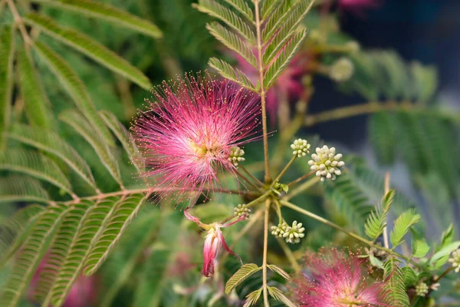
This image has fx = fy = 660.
Would a ruler show the pink pom-pom bloom at 194,133 as wider than 10 centimetres?
A. Yes
B. No
B. No
The pink pom-pom bloom at 194,133 or the green leaflet at 89,48, which one's closer?
A. the pink pom-pom bloom
B. the green leaflet
A. the pink pom-pom bloom
the unopened flower bud at 326,163 how wide
A. 1.3 centimetres
B. 2.4 centimetres
A. 1.3 centimetres
How long is the twig at 385,228 from one end to the other?
A. 6.9 centimetres
B. 1.5 centimetres
C. 3.2 centimetres
D. 14.9 centimetres
C. 3.2 centimetres
